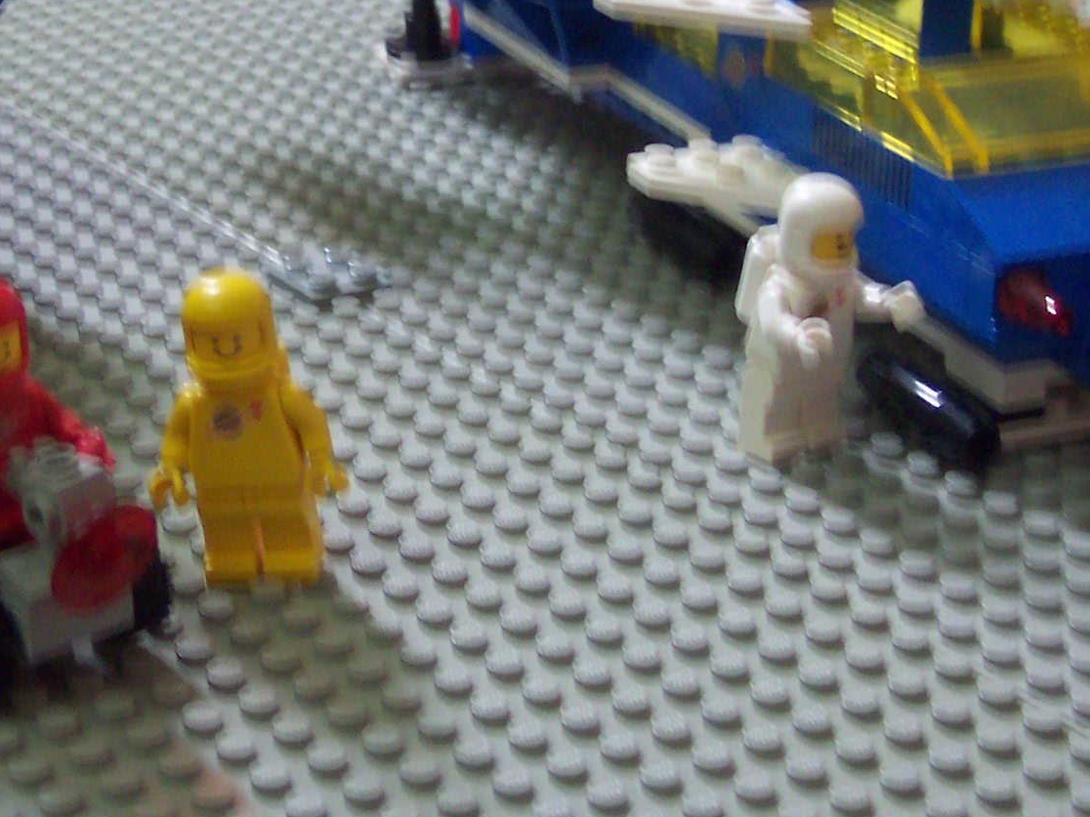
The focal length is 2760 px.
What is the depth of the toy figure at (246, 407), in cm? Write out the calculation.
Edge pixels: (262, 286), (206, 579)
Real span ≈ 4.0 cm
Apparent span = √((262 - 206)² + (579 - 286)²) = 298 px
Distance from the camera = focal length · real span / apparent span = 2760 · 4.0 / 298 = 37.0 cm
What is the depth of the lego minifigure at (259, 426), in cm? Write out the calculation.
Edge pixels: (265, 290), (207, 580)
Real span ≈ 4.0 cm
Apparent span = √((265 - 207)² + (580 - 290)²) = 296 px
Distance from the camera = focal length · real span / apparent span = 2760 · 4.0 / 296 = 37.3 cm
